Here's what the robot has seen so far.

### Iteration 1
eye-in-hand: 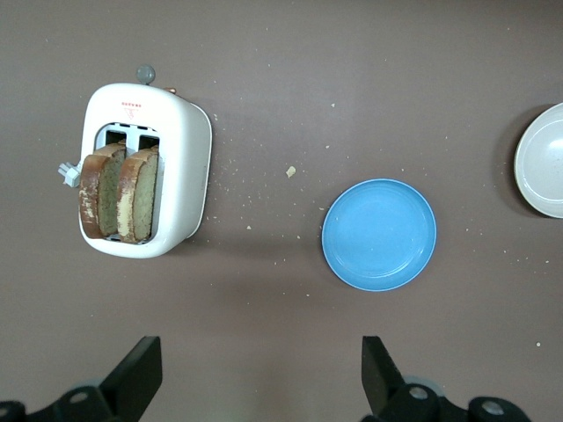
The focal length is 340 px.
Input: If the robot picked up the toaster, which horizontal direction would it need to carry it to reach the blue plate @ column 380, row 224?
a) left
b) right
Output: b
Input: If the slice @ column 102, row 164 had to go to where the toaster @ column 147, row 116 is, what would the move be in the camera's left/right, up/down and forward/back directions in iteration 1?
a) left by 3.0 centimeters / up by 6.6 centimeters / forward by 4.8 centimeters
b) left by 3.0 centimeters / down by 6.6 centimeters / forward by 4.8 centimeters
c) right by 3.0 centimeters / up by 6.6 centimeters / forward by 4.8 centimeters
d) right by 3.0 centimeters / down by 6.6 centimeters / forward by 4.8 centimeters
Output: c
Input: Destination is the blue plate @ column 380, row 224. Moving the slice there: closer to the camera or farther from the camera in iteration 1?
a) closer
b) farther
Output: b

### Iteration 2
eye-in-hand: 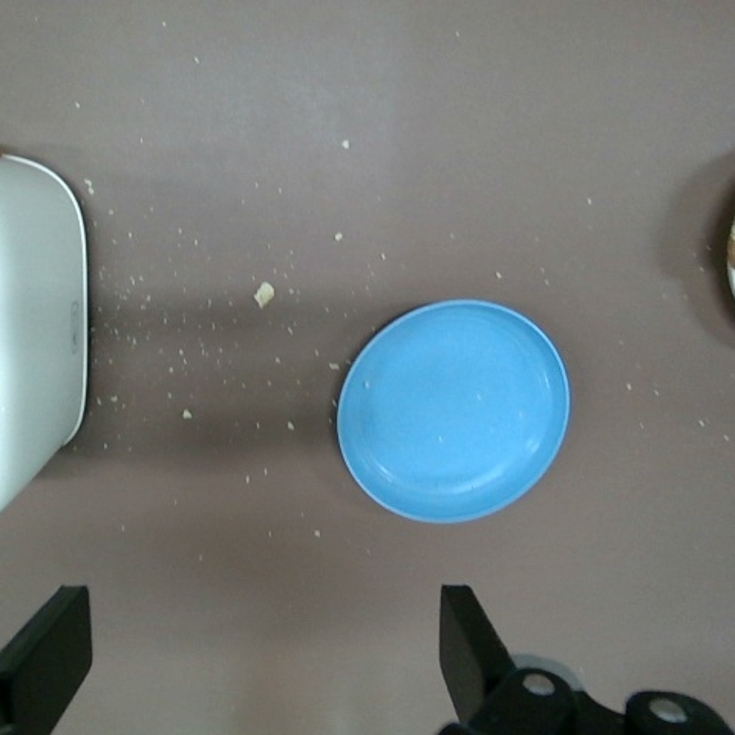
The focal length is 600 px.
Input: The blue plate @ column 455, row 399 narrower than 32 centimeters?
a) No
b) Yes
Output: b
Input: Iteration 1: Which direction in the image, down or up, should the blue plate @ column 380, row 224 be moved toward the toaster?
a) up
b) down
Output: a
